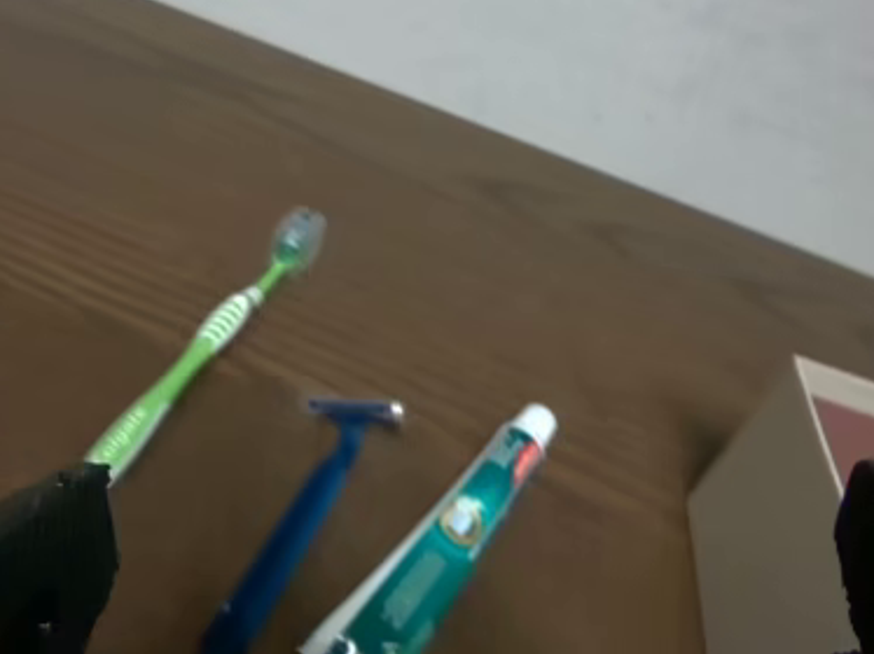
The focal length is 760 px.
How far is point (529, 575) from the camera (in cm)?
28.7
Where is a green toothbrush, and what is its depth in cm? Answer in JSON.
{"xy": [118, 447], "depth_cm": 26.7}
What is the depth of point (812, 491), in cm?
25.4
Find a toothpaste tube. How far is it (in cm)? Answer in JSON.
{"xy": [382, 622], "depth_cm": 24.1}
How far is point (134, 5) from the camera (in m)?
0.604
